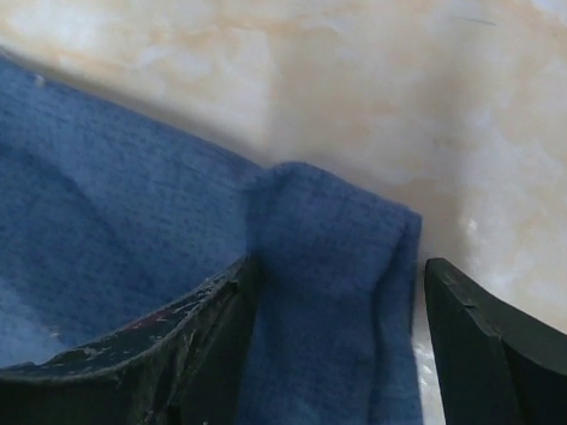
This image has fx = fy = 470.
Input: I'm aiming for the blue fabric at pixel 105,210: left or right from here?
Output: Left.
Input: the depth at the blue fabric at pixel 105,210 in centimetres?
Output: 14.1 centimeters.
